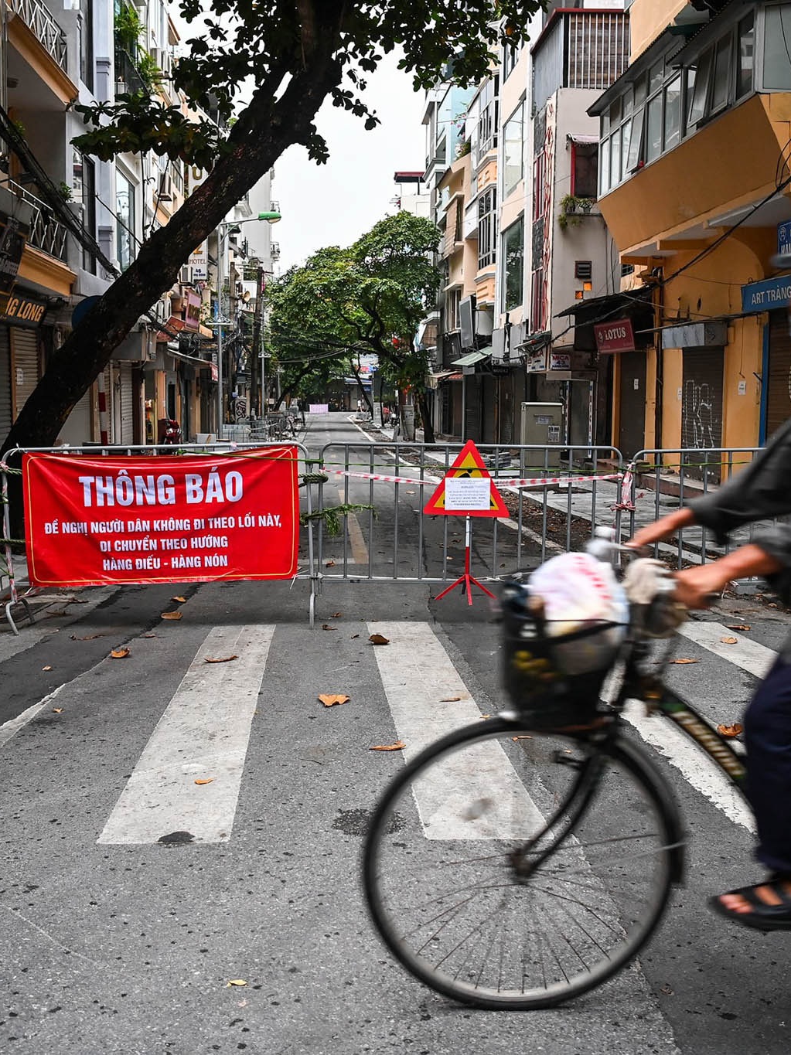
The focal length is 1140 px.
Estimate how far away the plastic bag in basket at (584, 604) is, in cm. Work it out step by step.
Edges: (559, 555), (606, 670)
True span ≈ 32.0 cm
Apparent span = √((606 - 559)² + (670 - 555)²) = 124 px
Distance from the camera = focal length · true span / apparent span = 1140 · 32.0 / 124 = 294.2 cm
